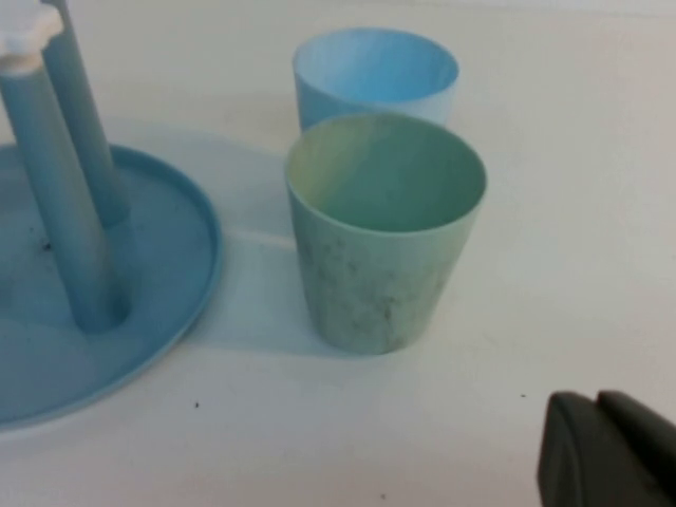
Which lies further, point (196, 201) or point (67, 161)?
point (196, 201)

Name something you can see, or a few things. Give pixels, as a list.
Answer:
- cup [382,226]

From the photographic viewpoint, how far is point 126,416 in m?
0.263

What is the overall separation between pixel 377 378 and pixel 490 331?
0.204 feet

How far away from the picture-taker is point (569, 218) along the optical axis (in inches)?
14.43

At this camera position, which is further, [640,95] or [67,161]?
[640,95]

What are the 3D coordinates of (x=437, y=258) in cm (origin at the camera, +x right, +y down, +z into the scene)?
(3.9, -0.4, 24.5)

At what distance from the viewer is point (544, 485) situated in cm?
11.7

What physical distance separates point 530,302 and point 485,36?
0.287m

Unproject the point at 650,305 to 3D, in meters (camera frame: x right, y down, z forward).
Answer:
(0.157, 0.019, 0.323)

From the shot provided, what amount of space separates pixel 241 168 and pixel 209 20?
0.194m

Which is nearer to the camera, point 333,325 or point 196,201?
point 333,325

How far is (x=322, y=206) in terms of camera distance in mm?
289

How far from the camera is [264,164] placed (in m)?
0.389

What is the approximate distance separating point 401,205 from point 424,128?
0.131 ft

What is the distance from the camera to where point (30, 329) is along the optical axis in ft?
0.945

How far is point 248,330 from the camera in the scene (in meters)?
0.297

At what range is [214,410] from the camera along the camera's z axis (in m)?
0.268
